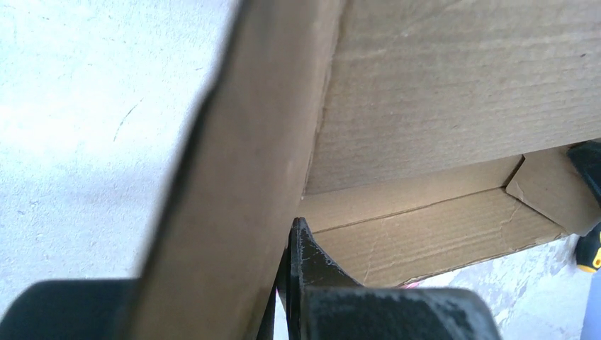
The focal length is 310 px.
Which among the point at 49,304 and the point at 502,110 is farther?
the point at 502,110

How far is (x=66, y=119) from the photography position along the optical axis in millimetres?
180

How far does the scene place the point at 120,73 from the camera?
0.19 meters

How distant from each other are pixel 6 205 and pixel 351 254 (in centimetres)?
20.1

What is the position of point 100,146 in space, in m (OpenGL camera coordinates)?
(-0.128, 0.016, -0.188)

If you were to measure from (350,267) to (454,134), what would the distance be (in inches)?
3.99

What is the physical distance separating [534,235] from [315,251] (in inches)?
6.56

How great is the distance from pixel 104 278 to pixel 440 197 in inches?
9.06

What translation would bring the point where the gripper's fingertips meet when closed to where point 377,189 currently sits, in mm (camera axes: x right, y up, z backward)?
(54, 13, -46)

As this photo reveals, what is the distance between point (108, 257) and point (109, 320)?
201 mm

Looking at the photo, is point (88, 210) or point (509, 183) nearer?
point (88, 210)

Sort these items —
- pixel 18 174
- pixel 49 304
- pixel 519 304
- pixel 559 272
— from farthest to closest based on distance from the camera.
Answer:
1. pixel 559 272
2. pixel 519 304
3. pixel 18 174
4. pixel 49 304

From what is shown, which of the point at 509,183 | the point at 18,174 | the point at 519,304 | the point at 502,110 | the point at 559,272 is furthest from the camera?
the point at 559,272

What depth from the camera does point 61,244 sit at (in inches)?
7.26

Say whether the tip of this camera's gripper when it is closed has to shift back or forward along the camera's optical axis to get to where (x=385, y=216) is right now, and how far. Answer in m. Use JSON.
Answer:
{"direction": "forward", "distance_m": 0.054}

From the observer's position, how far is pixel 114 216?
195mm

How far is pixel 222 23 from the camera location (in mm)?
210

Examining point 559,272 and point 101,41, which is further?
point 559,272

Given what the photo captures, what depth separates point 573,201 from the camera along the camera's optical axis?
0.18m

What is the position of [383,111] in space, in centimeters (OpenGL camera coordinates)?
(2.3, 1.8, -9.2)

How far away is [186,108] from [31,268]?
133mm

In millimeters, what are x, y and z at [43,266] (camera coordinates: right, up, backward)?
(-158, -57, -182)

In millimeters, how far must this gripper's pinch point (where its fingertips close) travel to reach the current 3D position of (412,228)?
90

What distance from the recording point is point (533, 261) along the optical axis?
0.39 m

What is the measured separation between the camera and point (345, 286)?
0.07m

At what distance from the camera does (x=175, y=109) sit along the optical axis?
0.20 metres

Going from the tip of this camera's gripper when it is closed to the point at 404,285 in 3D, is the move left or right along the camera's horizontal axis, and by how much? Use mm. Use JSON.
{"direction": "right", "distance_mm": 63}
